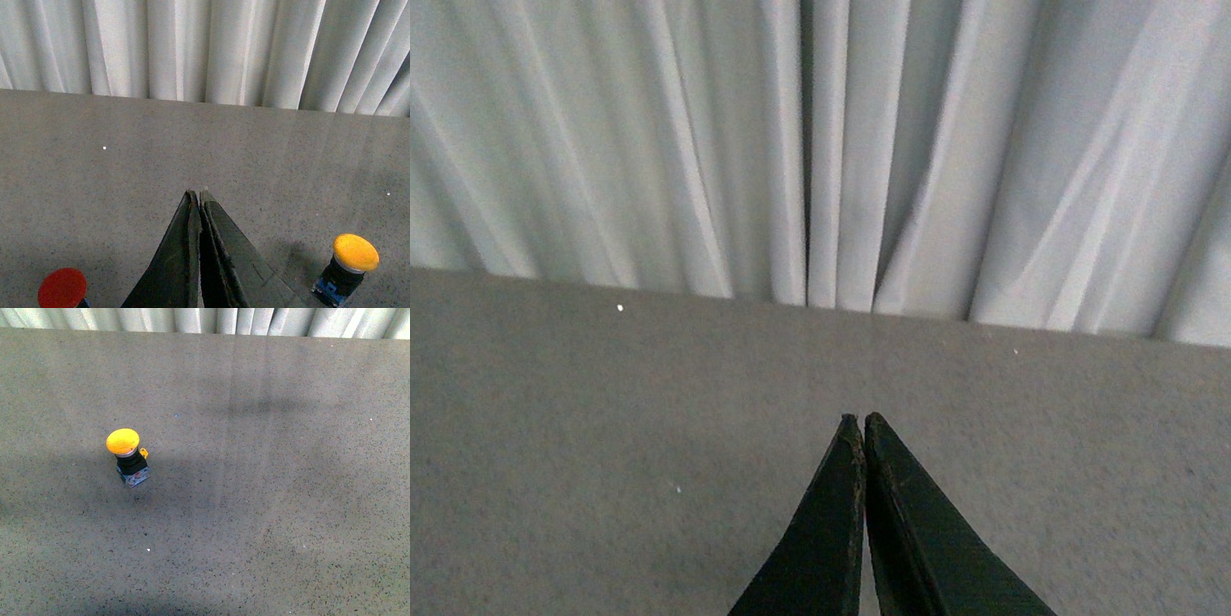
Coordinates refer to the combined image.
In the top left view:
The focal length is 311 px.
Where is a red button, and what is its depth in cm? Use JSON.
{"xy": [62, 292], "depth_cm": 23.1}
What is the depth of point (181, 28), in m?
0.621
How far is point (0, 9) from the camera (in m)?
0.630
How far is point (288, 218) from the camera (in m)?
0.411
